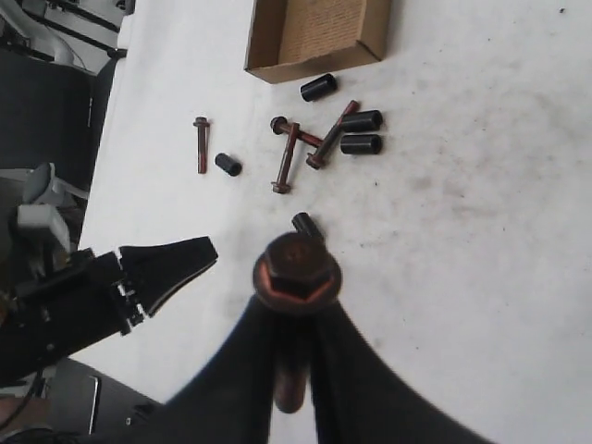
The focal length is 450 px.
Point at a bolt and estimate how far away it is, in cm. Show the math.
Pixel: (296, 272)
Opposite edges: (274, 239), (316, 312)
Size in pixels = √((316 − 274)² + (312 − 239)²) = 84 px
True size ≈ 1.9 cm
Depth = focal length × true size ÷ size in pixels = 450 × 1.9 ÷ 84 = 10.2 cm
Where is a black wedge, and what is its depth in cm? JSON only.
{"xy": [171, 266], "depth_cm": 36.6}
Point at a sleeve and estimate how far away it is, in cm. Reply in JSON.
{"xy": [228, 164], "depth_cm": 51.6}
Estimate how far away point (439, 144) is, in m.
0.363
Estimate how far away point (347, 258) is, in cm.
40.1
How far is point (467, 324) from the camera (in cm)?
32.2
